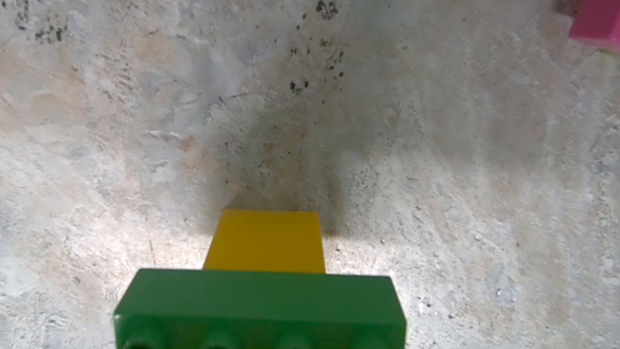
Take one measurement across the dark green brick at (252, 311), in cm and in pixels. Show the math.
Physical span ≈ 6.1 cm
Opposite edges: (116, 310), (403, 314)
Apparent span = √((403 - 116)² + (314 - 310)²) = 287 px
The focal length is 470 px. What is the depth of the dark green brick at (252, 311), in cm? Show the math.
Distance from the camera = focal length · physical span / apparent span = 470 · 6.1 / 287 = 10.0 cm
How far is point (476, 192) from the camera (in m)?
0.152
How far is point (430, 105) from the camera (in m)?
0.145
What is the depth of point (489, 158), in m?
0.149
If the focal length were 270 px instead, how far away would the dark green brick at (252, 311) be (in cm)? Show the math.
Distance from the camera = focal length · physical span / apparent span = 270 · 6.1 / 287 = 5.7 cm
